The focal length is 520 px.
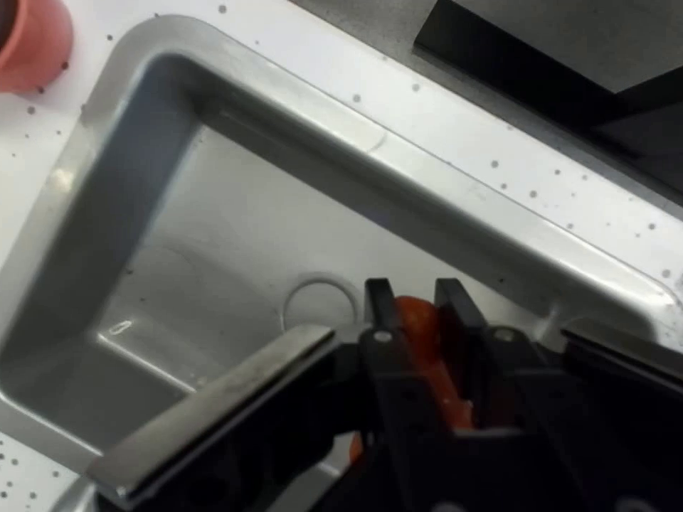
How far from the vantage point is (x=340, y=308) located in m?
0.287

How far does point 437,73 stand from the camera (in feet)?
2.433

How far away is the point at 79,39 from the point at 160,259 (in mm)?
116

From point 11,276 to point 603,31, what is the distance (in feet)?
2.625

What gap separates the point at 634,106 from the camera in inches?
24.69

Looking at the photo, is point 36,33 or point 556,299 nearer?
point 36,33

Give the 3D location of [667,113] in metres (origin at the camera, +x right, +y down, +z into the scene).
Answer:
(0.348, -0.152, 0.564)

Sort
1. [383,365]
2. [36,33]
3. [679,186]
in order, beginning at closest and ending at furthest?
[383,365]
[36,33]
[679,186]

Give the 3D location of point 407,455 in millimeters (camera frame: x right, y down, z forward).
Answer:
(11, 33, 85)

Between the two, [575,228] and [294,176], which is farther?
[294,176]

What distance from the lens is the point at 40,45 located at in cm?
20.7

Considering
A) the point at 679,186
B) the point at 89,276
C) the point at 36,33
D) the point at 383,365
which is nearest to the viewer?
the point at 383,365

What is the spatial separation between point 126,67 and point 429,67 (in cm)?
60.2

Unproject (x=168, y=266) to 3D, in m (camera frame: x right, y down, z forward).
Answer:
(-0.097, 0.006, 0.290)

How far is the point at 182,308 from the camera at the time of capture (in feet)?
0.958

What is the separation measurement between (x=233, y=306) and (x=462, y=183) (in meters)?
0.149

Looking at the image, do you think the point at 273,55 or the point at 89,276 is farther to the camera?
the point at 89,276

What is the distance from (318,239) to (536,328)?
0.126 metres

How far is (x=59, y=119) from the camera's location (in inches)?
9.73

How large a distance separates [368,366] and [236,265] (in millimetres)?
184

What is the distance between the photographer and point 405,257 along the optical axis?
28.3 cm

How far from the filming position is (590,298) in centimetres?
22.1

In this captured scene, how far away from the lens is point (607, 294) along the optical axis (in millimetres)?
206
